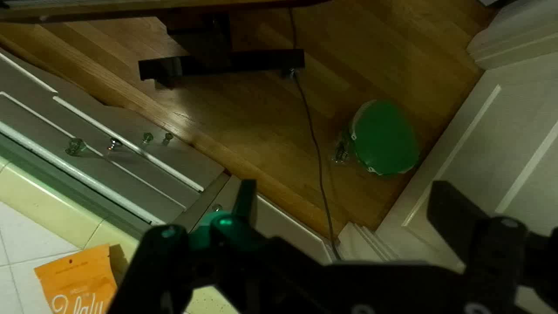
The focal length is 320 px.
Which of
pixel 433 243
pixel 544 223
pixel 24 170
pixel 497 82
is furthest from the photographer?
pixel 497 82

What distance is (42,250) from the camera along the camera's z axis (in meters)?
0.474

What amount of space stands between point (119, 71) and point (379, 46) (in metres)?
1.125

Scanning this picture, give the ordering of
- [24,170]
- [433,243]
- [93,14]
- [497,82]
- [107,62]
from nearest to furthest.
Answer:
[24,170], [93,14], [433,243], [497,82], [107,62]

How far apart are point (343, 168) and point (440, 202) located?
130.4cm

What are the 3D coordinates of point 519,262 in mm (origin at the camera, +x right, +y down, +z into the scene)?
(66, 29, 89)

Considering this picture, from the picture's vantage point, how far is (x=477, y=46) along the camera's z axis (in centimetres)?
132.2

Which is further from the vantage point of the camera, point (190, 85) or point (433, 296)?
point (190, 85)

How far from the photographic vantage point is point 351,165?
143.6 cm

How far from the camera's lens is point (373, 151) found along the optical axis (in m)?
1.269

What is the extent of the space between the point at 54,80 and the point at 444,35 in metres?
1.540

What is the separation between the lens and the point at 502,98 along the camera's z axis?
1.160m

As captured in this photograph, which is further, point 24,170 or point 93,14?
point 93,14

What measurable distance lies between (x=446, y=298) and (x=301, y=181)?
135.7 centimetres

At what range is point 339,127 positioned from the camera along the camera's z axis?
1.414 metres

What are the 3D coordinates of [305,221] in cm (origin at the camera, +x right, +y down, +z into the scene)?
(11.3, 28.8, 145.4)

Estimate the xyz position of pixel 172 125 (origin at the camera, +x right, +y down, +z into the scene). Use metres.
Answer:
(-0.475, -0.141, 1.404)

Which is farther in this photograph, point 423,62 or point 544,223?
point 423,62

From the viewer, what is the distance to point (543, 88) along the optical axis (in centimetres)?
99.1

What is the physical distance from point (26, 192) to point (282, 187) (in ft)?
3.434

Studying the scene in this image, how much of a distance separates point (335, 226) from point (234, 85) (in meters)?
0.778

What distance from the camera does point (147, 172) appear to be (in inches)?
30.67

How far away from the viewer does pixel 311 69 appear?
4.521 feet
